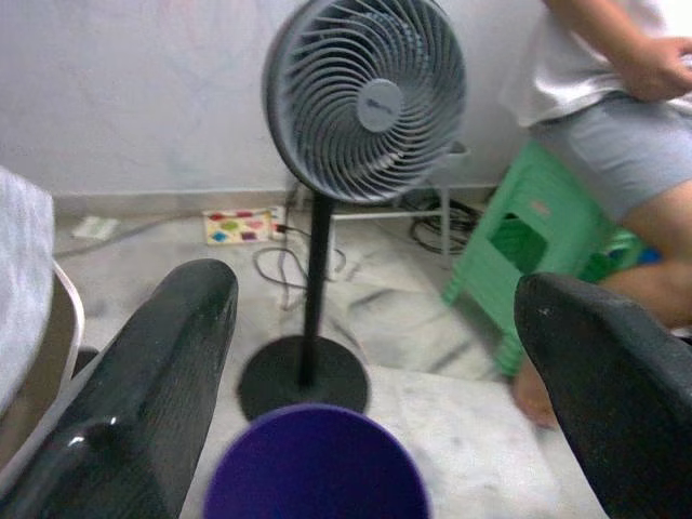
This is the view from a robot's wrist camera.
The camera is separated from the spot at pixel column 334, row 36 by 481 millimetres.
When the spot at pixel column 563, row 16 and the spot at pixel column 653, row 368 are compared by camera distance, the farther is the spot at pixel column 563, row 16.
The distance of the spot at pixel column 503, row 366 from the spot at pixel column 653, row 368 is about 1093 millimetres.
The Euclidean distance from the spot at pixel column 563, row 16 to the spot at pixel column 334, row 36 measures 533 millimetres.
